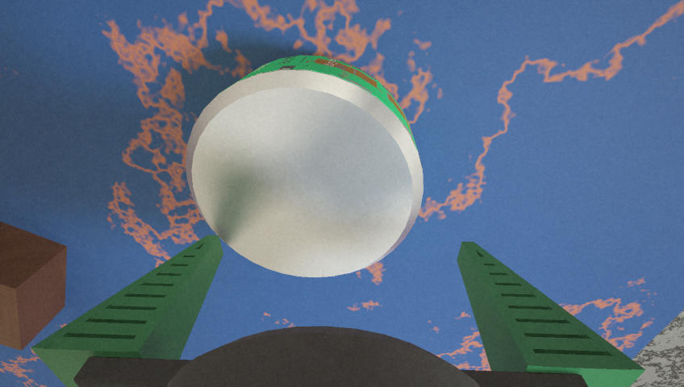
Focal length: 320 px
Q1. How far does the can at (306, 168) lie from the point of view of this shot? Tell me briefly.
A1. Maybe 4.1 inches.

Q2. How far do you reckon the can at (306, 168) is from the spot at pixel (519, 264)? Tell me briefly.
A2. Around 5.1 inches, point to point.

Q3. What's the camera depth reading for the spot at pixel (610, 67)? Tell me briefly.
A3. About 4.4 inches.

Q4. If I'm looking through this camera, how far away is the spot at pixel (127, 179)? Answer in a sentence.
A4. I'd estimate 6.1 inches.

